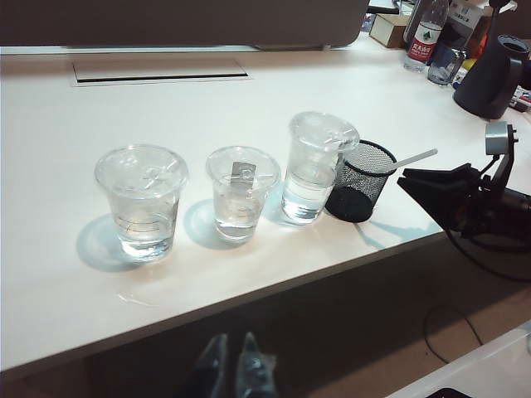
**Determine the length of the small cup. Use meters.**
About 0.120 m.

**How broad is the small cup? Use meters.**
About 0.078 m.

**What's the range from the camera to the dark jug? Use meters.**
About 0.921 m.

